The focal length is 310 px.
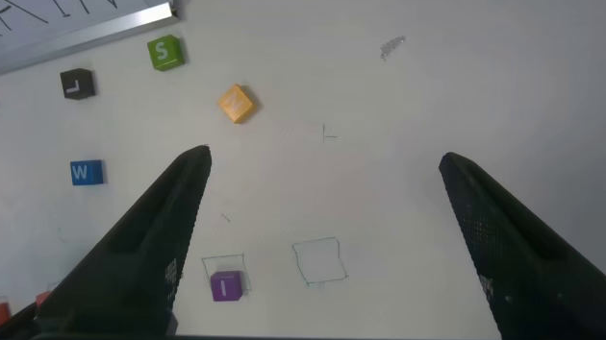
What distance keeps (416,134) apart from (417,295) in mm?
166

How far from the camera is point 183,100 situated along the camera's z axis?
0.35 meters

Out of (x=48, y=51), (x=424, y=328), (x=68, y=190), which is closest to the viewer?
(x=424, y=328)

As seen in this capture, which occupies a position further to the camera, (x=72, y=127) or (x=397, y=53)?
(x=72, y=127)

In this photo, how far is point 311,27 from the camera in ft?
1.05

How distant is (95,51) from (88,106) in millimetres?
65

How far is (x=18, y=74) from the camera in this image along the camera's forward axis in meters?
0.39

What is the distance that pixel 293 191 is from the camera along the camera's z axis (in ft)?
1.11

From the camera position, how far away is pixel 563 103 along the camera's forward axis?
28.7 cm

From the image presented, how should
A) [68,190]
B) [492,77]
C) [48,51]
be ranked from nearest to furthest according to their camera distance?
[492,77]
[48,51]
[68,190]

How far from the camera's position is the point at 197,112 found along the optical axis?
1.141 ft

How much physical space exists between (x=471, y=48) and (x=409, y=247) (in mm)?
203

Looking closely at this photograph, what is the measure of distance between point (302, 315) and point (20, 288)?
0.39m

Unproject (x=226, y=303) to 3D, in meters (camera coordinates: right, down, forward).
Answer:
(-0.089, 0.157, 0.361)

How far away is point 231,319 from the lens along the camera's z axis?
361mm

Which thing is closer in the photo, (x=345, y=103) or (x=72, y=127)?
(x=345, y=103)

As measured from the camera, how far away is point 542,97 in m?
0.29

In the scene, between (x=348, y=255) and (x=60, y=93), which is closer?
(x=348, y=255)

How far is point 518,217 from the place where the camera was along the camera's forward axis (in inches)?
3.42

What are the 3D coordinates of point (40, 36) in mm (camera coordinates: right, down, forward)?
(-298, -152, 351)

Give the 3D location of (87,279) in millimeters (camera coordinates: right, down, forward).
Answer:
(-54, 27, 77)

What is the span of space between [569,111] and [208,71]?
0.36m

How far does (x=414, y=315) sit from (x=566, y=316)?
0.29 metres
